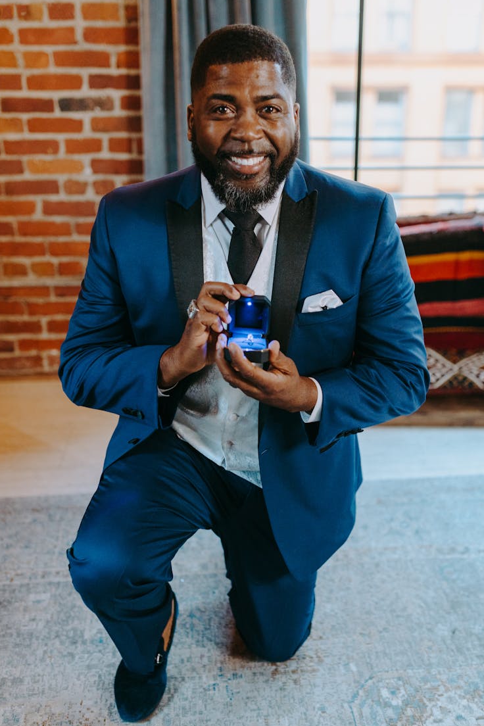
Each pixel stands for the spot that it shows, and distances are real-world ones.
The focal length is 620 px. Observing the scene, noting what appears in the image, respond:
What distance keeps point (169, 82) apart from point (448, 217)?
4.09 ft

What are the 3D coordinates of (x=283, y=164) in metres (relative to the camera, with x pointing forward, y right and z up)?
(1.16, 0.08, 0.37)

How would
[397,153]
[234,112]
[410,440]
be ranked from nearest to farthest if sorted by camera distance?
[234,112]
[410,440]
[397,153]

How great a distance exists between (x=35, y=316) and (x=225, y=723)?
2.05m

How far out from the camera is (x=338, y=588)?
1.49 m

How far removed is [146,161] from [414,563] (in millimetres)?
1815

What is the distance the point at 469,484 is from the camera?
76.2 inches

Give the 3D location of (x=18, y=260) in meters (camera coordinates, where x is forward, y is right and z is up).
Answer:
(2.71, -0.97, 0.45)

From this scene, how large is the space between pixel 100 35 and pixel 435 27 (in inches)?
1005

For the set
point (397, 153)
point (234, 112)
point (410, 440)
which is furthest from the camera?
point (397, 153)

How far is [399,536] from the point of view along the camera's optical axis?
168 cm

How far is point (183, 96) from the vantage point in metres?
2.42

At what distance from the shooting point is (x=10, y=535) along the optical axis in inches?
66.7

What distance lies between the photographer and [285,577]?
1252 millimetres

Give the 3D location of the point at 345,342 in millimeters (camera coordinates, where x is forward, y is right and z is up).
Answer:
(1205, 201, 39)

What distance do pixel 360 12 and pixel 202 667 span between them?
2452 mm

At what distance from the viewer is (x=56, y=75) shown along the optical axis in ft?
8.16

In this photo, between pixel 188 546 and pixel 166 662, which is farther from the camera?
pixel 188 546

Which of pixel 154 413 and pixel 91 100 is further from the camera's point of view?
pixel 91 100

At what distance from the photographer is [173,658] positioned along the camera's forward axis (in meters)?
1.29

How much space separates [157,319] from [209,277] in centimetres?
13

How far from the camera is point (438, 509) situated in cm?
180
